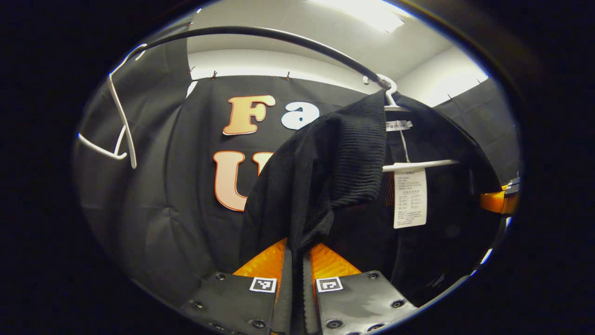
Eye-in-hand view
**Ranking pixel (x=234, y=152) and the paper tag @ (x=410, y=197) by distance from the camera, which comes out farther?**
Pixel (x=234, y=152) lies farther out.

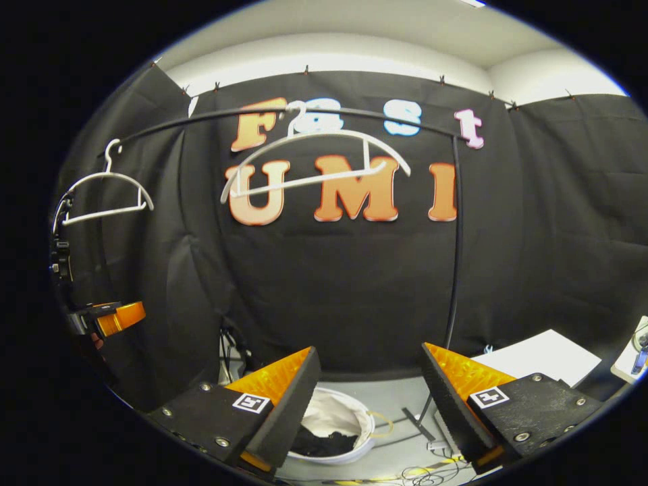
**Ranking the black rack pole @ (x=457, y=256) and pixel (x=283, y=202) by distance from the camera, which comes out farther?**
Pixel (x=283, y=202) lies farther out.

